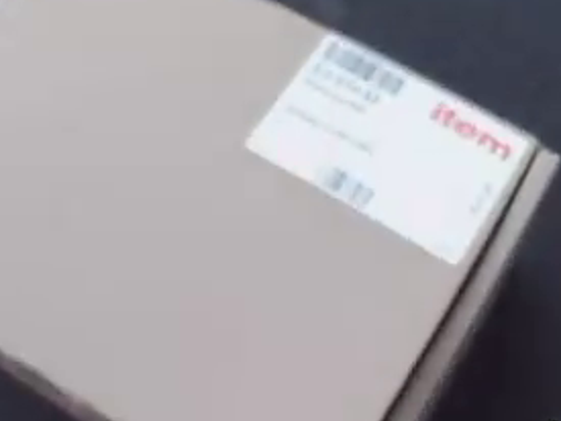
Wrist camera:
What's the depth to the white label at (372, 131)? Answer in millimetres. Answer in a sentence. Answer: The range from the camera to the white label at (372, 131) is 305 mm.
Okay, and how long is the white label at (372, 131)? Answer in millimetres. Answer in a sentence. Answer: The length of the white label at (372, 131) is about 68 mm.
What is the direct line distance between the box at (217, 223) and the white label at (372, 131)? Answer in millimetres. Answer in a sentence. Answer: As the crow flies, the box at (217, 223) to the white label at (372, 131) is 50 mm.
